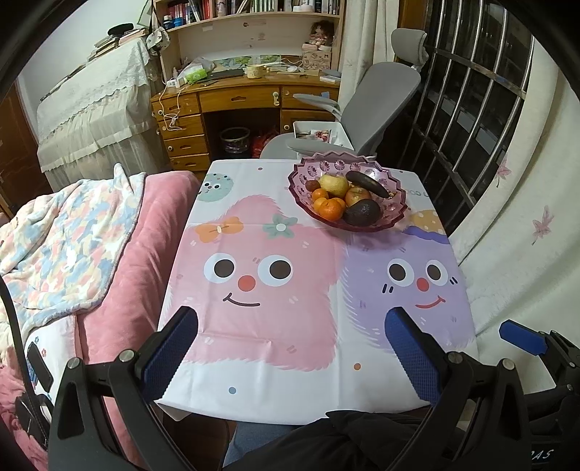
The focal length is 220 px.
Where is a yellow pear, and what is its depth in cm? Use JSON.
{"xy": [335, 184], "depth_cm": 48.7}
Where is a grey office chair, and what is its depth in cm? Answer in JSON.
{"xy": [381, 105], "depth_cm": 63.6}
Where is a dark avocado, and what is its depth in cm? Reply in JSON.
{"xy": [363, 213], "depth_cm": 42.9}
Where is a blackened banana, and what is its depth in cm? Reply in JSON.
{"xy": [366, 183], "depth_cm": 46.3}
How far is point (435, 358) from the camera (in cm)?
6.6
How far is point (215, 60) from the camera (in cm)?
120.5
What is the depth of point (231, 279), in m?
0.42
